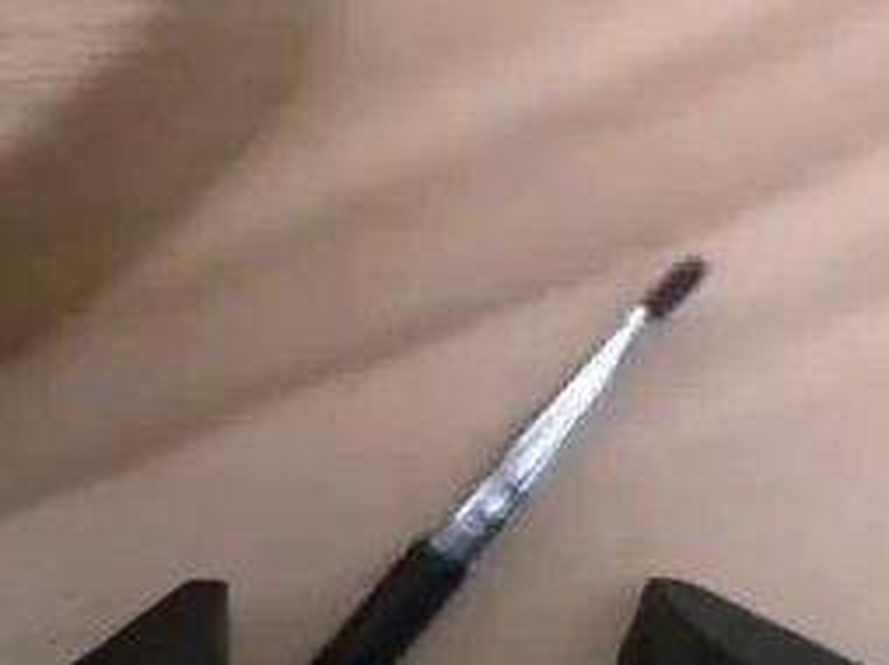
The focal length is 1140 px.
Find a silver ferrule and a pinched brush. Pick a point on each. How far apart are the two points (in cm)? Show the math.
Silver ferrule: at (470, 526), depth ≈ 10.6 cm
Pinched brush: at (393, 614), depth ≈ 10.4 cm
Offset across the image ≈ 1.1 cm
Depth offset = 10.6 - 10.4 = 0.2 cm
Total distance = √(offset across the image² + depth offset²) = √(1.1² + 0.2²) = 1.1 cm
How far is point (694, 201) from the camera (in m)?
0.109
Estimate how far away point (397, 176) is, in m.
0.109
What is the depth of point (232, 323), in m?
0.108
